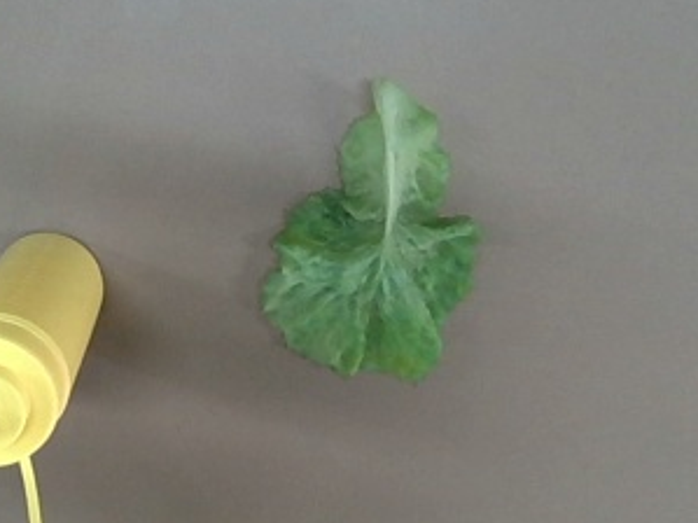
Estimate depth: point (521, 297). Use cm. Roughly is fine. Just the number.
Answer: 55
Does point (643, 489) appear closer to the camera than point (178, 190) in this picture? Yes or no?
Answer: no
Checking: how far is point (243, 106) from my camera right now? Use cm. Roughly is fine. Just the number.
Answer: 50
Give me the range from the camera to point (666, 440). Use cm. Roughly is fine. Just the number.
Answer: 58
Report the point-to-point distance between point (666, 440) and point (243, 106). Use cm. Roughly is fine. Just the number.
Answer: 33
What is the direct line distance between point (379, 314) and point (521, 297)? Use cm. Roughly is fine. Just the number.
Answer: 9
